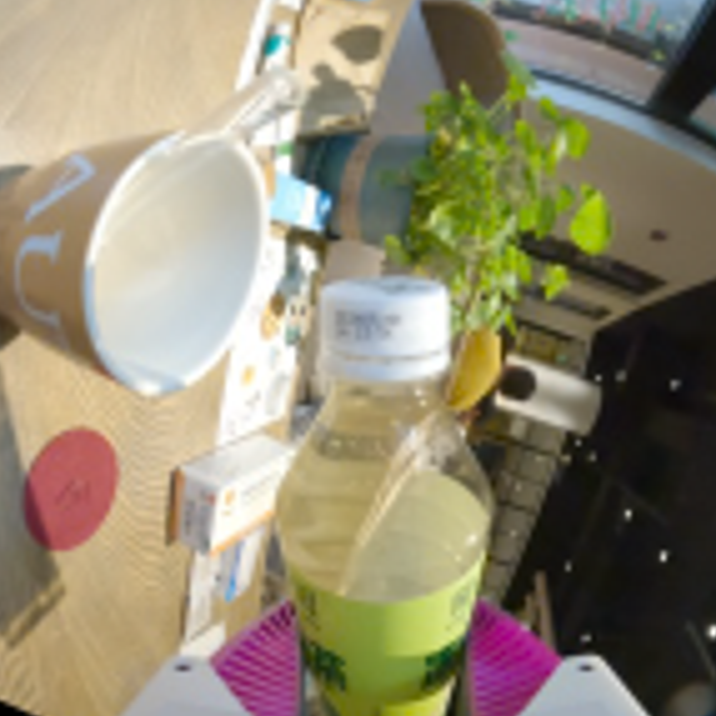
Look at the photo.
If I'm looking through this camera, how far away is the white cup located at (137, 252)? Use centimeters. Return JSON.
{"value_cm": 16.9}
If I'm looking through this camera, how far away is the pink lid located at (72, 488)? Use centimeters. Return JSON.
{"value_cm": 24.0}
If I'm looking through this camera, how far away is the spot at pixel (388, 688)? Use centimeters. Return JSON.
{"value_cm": 9.1}
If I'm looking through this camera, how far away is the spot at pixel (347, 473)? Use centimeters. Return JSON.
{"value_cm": 8.7}
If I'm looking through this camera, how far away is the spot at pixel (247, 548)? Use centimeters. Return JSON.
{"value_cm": 49.4}
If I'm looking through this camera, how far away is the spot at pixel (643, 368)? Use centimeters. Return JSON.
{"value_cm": 388.6}
